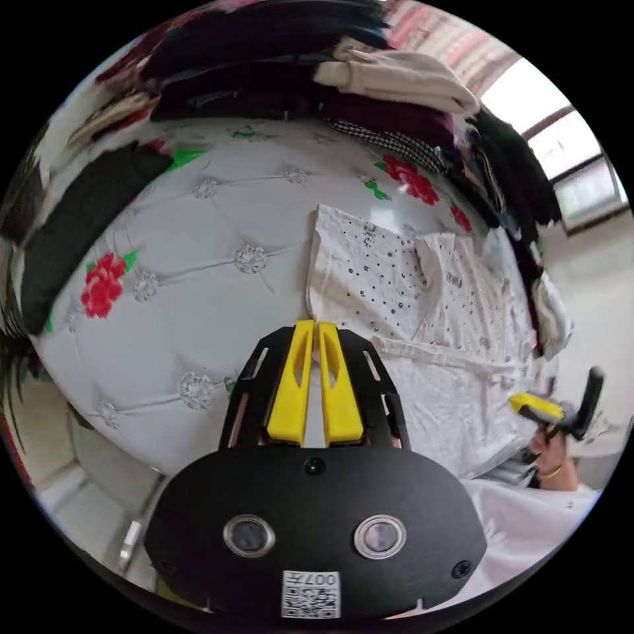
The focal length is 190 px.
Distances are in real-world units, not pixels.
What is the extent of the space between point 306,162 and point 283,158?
0.03 m

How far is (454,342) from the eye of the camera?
9.76 inches

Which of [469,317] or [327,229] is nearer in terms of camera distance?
[327,229]

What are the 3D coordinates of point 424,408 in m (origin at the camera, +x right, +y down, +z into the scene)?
(0.139, 0.114, 0.210)

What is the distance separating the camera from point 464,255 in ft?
0.95

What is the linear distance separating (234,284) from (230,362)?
7.3 cm

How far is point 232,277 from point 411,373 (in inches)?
9.10

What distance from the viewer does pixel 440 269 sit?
219mm

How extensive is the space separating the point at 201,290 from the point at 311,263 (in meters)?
0.12

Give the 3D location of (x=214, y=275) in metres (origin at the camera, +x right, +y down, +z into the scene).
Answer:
(-0.103, -0.047, 0.162)

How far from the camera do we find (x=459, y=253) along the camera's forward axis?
0.29 m

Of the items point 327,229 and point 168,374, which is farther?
point 327,229

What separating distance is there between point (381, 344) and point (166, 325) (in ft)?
0.74

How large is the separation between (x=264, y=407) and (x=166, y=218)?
232 millimetres

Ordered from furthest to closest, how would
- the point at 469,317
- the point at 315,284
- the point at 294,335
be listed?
the point at 469,317 → the point at 315,284 → the point at 294,335

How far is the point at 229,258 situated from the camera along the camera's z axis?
169mm

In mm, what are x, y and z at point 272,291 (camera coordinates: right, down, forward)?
(-47, -31, 178)

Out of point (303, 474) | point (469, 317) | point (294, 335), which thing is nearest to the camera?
point (303, 474)

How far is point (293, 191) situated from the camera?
7.92 inches

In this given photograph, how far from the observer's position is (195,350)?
0.479ft

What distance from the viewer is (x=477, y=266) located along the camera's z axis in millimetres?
319

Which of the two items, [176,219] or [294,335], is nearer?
[294,335]

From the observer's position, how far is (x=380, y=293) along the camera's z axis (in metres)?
0.21
